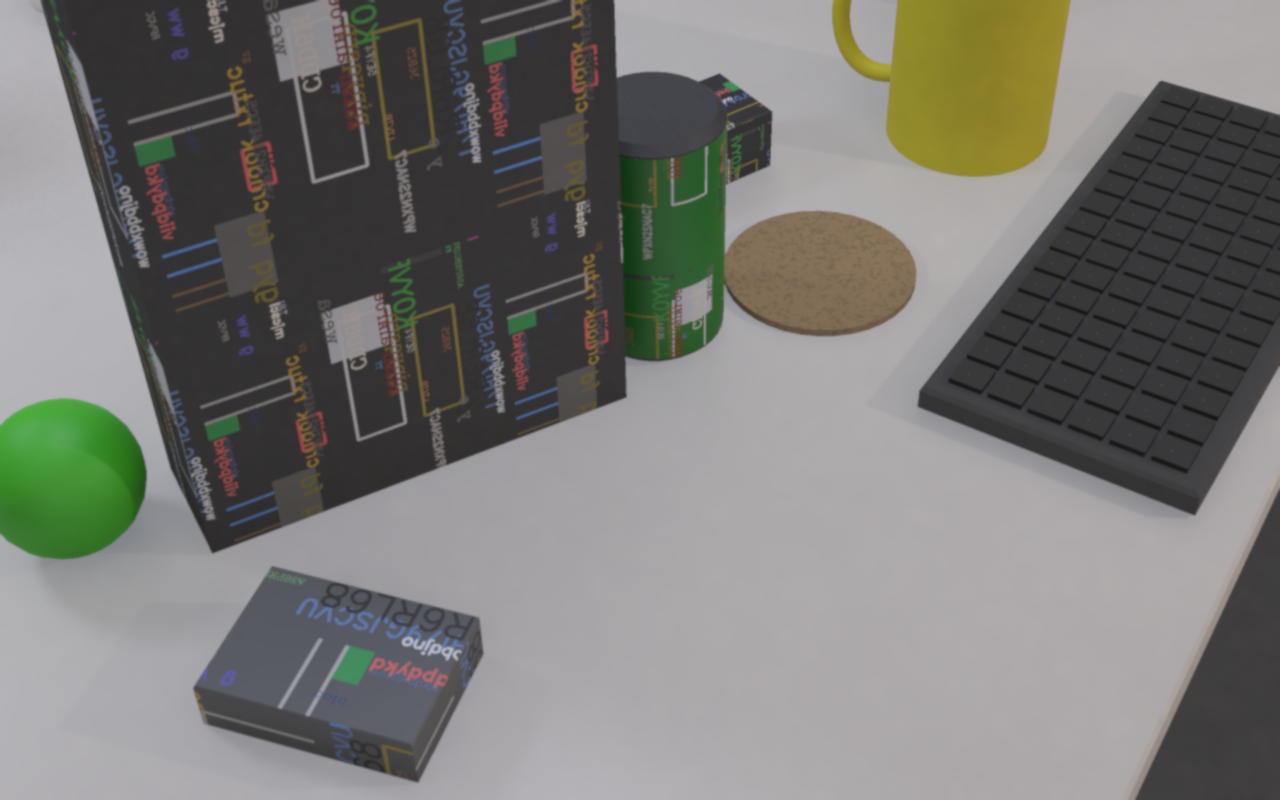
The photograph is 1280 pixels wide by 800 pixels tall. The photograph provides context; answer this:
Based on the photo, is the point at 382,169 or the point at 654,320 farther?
the point at 654,320

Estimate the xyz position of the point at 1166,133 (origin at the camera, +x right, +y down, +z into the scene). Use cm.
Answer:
(27.8, -14.1, 92.9)

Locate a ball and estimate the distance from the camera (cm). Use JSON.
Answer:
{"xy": [68, 478], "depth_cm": 69.8}

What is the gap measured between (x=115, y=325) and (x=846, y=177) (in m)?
0.382

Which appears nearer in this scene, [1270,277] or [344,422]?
[344,422]

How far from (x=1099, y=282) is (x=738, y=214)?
0.616 feet

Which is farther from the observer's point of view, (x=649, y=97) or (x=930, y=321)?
(x=930, y=321)

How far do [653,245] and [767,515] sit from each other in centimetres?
12.9

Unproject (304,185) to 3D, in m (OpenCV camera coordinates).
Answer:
(-0.124, -0.079, 0.651)

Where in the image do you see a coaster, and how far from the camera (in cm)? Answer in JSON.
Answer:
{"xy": [819, 273], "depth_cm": 86.8}

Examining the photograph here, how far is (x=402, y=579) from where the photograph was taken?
2.391 feet

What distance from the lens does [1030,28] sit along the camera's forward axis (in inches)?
34.49

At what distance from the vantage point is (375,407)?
73.5 cm

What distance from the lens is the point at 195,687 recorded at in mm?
660

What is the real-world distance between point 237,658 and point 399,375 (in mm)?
136

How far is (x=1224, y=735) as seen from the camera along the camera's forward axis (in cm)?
169.7

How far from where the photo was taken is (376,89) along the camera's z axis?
64.2cm

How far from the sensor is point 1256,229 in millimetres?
867

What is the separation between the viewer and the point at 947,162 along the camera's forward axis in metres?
0.930
